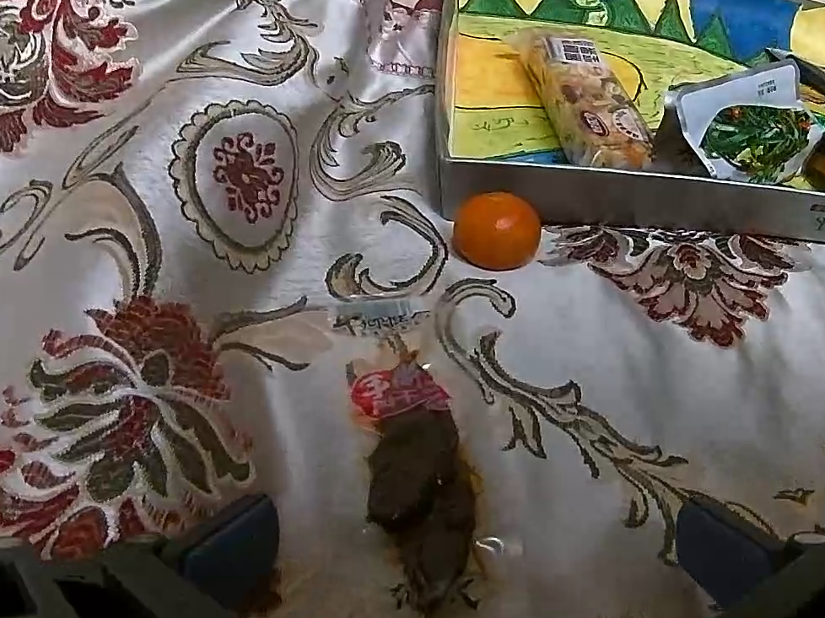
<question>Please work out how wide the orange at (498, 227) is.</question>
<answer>0.034 metres</answer>
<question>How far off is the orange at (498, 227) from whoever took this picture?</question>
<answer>0.234 metres</answer>
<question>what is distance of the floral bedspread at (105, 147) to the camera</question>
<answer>0.202 metres</answer>
